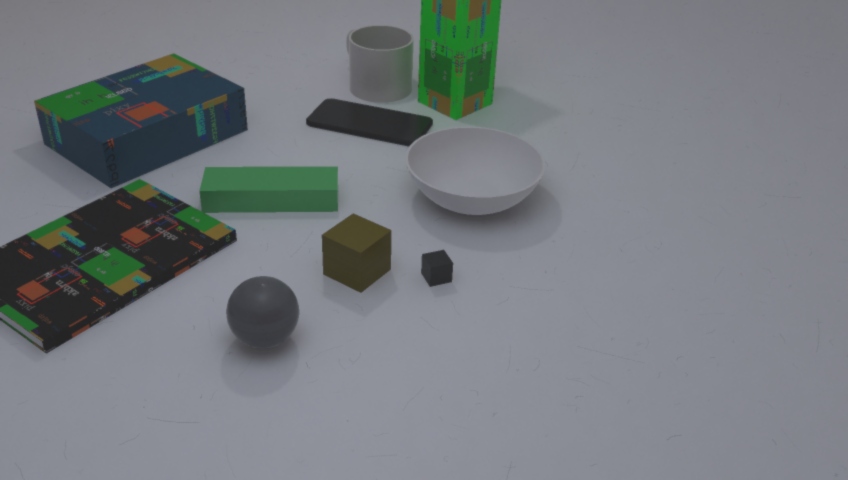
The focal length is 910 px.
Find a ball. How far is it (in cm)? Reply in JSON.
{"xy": [262, 312], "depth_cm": 81.1}
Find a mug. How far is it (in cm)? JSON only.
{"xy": [380, 66], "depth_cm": 124.2}
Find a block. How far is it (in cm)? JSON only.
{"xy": [269, 189], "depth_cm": 102.4}
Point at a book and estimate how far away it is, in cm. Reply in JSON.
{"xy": [101, 261], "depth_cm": 92.9}
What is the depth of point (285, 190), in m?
1.024
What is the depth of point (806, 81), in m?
1.380
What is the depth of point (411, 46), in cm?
125.7
